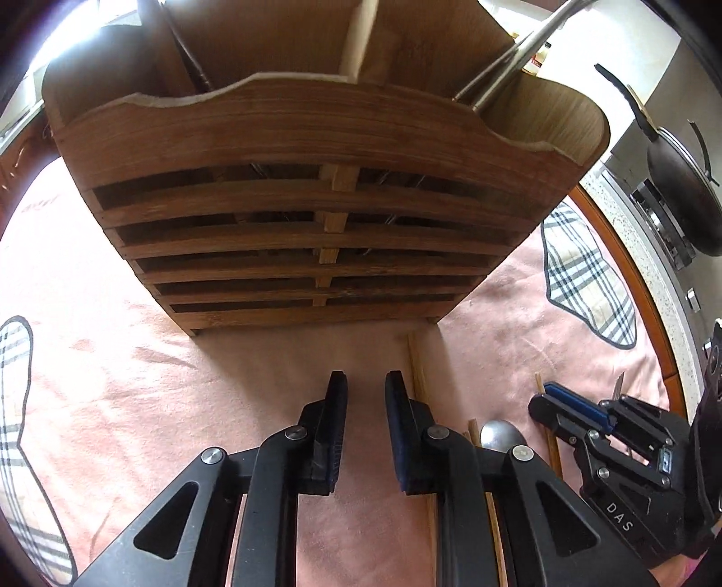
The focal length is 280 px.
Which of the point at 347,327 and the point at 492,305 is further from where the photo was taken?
the point at 492,305

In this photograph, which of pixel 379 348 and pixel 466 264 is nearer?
pixel 466 264

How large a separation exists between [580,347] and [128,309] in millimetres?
301

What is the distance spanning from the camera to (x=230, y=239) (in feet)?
0.230

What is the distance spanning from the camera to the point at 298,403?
0.111 meters

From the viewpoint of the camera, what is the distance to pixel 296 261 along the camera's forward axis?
0.291 ft

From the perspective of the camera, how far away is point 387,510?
0.323 ft

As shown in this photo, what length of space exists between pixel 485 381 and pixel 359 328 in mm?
76

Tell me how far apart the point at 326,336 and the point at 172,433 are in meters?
0.087

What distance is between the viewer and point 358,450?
0.109 metres

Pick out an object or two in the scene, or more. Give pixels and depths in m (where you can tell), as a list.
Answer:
- wok (681,190)
- slatted wooden utensil holder (315,190): 0.062 m

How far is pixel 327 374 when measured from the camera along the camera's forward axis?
0.120 metres

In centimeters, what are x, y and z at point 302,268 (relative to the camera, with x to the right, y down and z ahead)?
(-2.0, -1.3, 9.0)

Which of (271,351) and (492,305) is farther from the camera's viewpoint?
(492,305)

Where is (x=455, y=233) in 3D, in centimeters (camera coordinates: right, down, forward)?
(3.1, -2.5, 8.7)

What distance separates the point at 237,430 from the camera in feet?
0.338

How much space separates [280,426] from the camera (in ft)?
0.348

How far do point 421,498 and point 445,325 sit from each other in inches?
3.65
